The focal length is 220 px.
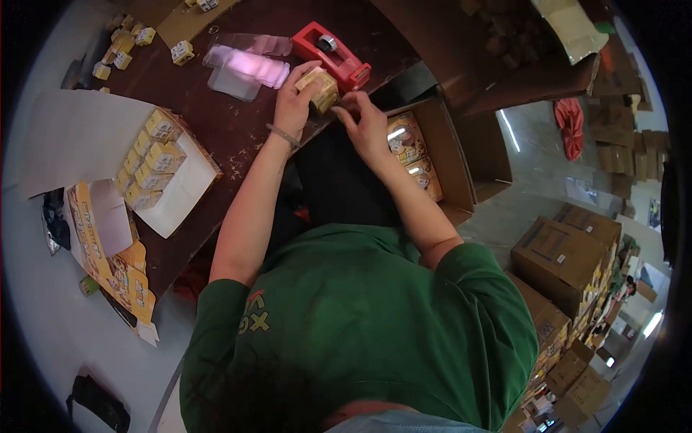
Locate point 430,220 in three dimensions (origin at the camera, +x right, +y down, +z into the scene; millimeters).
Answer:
(163, 15, 378)

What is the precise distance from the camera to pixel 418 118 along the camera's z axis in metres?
0.76

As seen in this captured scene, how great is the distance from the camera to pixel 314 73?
0.30 meters

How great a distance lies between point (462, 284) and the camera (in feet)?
0.76

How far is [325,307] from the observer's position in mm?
218

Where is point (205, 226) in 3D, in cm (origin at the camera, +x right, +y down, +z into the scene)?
(-30.9, 3.5, 43.6)

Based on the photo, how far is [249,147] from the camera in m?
0.39

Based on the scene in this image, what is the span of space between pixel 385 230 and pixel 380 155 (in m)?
0.16

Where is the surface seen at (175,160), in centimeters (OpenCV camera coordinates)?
(-33.1, -10.3, 34.6)

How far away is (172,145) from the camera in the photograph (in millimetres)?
344

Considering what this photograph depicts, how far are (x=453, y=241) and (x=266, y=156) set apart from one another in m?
0.37

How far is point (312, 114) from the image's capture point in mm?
385

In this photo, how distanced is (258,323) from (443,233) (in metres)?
0.34

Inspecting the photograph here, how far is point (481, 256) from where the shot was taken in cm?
28.1

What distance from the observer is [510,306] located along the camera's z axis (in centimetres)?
17.0

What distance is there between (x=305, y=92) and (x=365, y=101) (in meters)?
0.10
